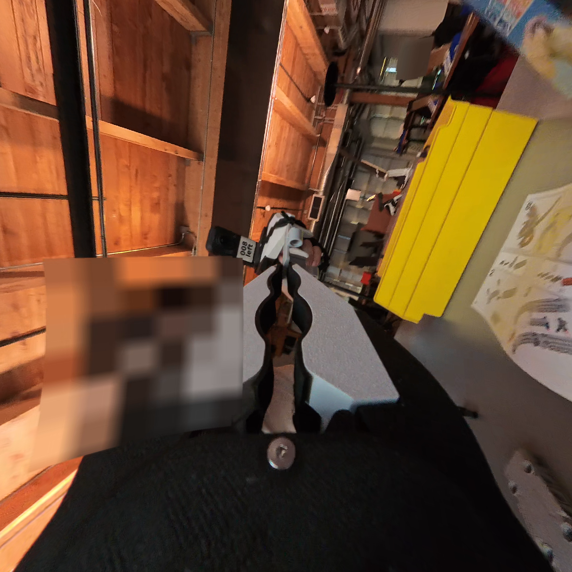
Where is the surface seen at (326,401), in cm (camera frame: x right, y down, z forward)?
(1.2, 3.3, 6.8)

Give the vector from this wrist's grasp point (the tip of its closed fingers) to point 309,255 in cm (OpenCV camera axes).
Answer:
(3.8, -3.3, 21.2)

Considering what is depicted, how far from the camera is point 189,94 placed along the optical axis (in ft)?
9.449

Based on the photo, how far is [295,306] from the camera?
110 millimetres

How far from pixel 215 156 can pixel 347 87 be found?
1.717m

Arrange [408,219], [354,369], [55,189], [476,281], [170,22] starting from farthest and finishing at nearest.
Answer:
[170,22], [55,189], [408,219], [476,281], [354,369]

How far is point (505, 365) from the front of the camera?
19.2 cm

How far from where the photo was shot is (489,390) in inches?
7.94

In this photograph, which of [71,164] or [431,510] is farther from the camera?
[71,164]

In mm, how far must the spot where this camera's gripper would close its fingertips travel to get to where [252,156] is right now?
3118

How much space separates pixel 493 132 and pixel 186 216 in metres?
3.606

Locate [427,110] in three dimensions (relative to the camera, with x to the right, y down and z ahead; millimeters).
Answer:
(2372, -2954, 4036)

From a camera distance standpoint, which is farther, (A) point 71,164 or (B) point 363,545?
(A) point 71,164

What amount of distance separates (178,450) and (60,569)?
0.80 inches

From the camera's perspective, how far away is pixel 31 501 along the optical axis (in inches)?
94.39

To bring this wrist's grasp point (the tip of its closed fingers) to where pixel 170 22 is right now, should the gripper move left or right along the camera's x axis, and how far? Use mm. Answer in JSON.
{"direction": "left", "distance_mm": 1173}

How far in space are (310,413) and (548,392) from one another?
197 millimetres

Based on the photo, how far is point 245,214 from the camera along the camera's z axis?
10.172 feet

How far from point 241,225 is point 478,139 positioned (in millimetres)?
3049

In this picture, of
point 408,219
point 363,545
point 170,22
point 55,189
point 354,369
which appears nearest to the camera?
point 363,545

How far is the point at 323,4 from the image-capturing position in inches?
149.34

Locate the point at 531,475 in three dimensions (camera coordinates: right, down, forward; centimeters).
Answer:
(13.5, 10.4, 13.2)

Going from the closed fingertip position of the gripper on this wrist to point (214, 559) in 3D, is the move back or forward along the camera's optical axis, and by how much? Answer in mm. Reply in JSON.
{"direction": "back", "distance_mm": 115}

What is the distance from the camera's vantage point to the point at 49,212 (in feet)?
6.770

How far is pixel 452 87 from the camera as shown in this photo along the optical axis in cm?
274.9

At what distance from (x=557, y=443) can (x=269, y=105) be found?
333.4 cm
